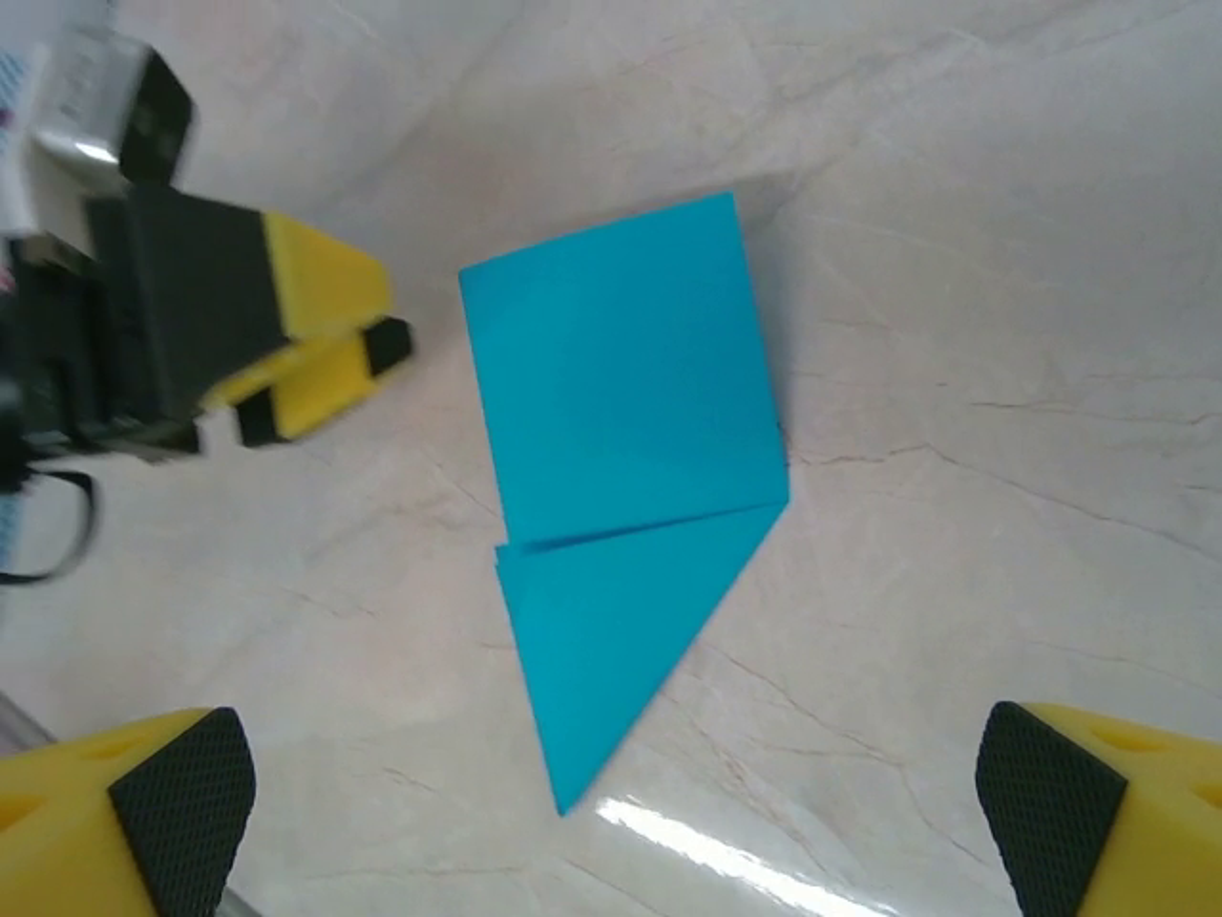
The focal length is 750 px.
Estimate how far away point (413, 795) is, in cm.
30.1
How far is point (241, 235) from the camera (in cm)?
19.4
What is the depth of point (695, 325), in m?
0.24
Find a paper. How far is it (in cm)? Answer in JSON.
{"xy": [625, 390], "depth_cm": 24.2}
